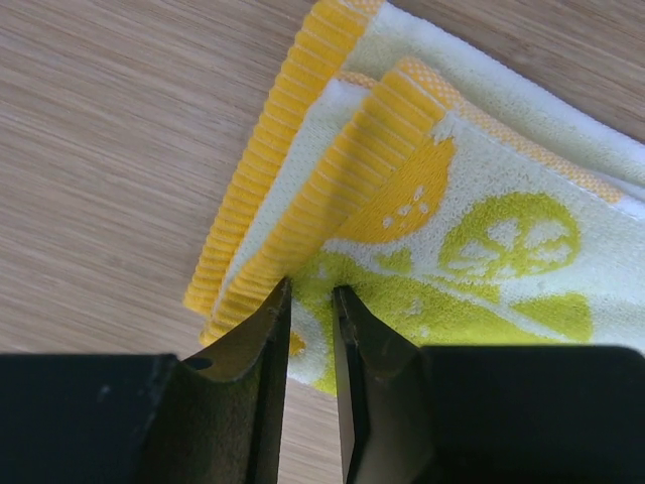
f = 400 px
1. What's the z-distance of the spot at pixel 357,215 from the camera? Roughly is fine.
Around 13cm.
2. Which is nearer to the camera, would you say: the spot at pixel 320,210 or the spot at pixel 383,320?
The spot at pixel 320,210.
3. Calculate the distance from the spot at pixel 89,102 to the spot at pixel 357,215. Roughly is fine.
Around 10cm.
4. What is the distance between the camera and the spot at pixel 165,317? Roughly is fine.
Around 17cm.
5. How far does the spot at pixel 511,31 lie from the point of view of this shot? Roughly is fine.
Around 11cm.
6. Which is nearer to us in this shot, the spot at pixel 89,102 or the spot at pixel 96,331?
The spot at pixel 89,102.
